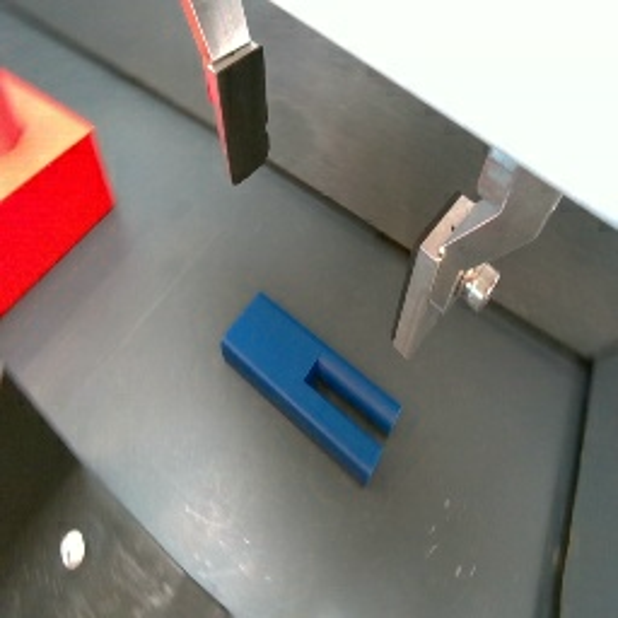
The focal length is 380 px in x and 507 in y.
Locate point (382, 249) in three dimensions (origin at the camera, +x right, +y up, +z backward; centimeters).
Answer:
(6.0, 3.3, -27.9)

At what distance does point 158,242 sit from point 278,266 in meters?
0.088

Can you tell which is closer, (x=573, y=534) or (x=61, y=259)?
(x=573, y=534)

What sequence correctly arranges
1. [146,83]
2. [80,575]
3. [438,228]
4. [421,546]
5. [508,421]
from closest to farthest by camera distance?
[438,228], [80,575], [421,546], [508,421], [146,83]

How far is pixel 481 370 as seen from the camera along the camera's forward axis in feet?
0.771

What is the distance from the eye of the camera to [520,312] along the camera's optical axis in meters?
0.245

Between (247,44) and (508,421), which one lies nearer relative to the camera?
(247,44)

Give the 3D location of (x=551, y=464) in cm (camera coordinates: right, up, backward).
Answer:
(14.0, -6.6, -20.9)

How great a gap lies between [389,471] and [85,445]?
0.163 m

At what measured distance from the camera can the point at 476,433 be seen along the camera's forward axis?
0.707 ft

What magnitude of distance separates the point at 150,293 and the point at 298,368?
0.110 m

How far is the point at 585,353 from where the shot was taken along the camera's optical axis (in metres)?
0.233

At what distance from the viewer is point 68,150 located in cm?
23.9

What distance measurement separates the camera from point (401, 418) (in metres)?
0.217

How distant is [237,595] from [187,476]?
0.166ft

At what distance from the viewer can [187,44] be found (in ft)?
1.093

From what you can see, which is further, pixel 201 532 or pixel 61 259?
pixel 61 259

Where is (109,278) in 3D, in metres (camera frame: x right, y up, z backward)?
(-0.129, 0.015, -0.252)

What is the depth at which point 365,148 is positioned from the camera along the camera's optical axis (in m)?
0.277

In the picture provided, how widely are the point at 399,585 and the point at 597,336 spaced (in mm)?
169

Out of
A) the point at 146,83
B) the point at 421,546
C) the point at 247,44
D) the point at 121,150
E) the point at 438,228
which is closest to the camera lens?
the point at 438,228

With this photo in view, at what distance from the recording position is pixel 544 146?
0.186 feet

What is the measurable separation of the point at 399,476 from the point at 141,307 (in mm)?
175
